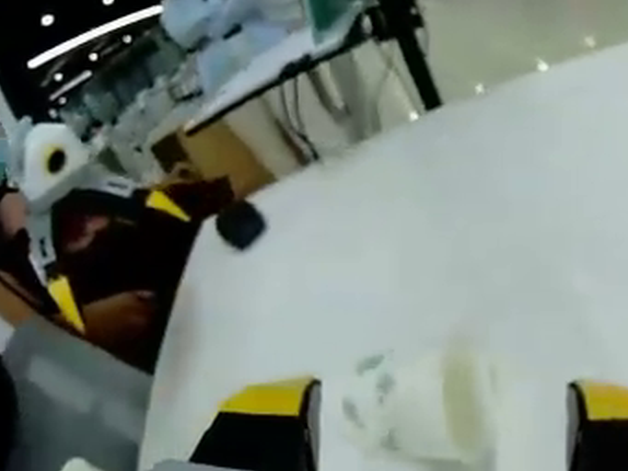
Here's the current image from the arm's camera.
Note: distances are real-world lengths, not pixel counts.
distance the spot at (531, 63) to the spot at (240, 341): 2.8 meters
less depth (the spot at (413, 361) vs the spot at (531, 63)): the spot at (413, 361)
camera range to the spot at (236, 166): 2.0 meters
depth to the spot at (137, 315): 0.7 meters
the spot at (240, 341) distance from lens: 0.4 meters
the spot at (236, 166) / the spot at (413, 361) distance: 1.9 meters
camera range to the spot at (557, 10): 2.8 meters
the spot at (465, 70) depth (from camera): 2.6 meters
